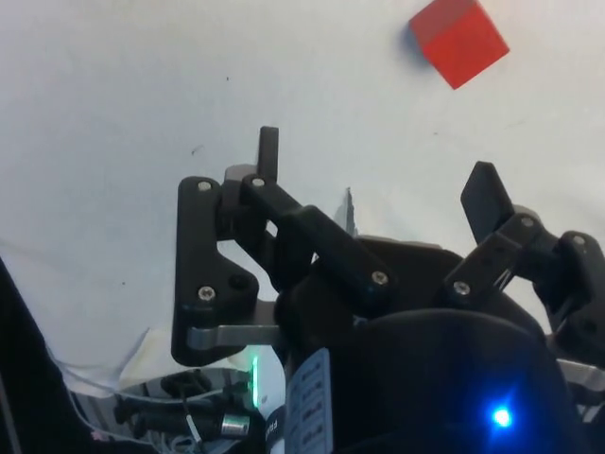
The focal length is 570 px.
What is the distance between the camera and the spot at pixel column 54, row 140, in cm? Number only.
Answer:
53.0
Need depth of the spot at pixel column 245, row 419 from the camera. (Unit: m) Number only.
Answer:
0.831
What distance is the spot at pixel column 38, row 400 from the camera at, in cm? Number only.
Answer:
85.6
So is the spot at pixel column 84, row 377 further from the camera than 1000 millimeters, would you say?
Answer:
Nope.
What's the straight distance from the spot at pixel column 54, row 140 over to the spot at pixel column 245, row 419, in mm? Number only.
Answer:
484
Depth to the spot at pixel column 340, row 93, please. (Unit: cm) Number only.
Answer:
50.8
